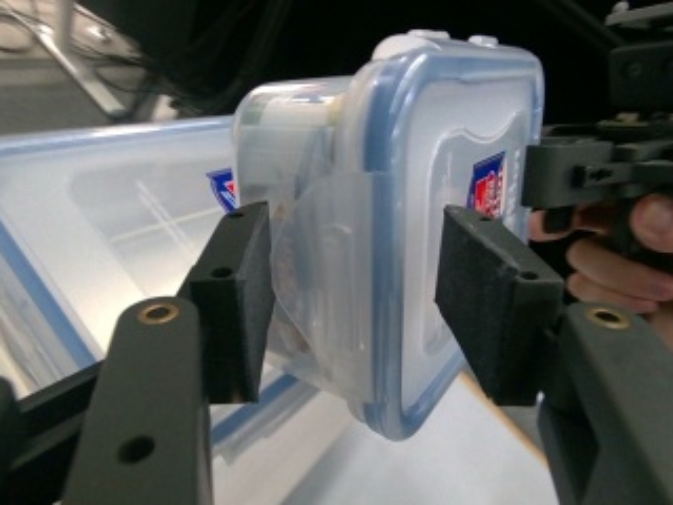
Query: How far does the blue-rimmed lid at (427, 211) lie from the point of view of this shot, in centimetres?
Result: 12.3 cm
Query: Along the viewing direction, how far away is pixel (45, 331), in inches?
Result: 4.6 in
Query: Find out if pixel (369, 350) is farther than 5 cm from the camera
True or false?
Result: true
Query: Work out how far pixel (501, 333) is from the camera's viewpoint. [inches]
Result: 3.3 in
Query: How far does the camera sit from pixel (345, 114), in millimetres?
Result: 102 mm
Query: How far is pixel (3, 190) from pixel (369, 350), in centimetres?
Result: 12.1 cm
